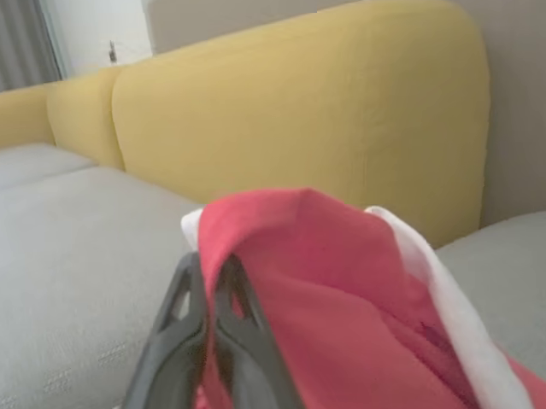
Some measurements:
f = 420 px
Operator: Find the depth of the surface at (384, 237).
Robot: 0.140 meters
Operator: Which has the larger distance to the camera, the surface at (112, 191) or the surface at (465, 180)?
Robot: the surface at (112, 191)
Operator: Depth-wise, which is further back, the surface at (60, 130) or the surface at (233, 312)?
Robot: the surface at (60, 130)
Operator: Okay, the surface at (351, 165) versus the surface at (390, 381): which one's closer to the camera?
Robot: the surface at (390, 381)
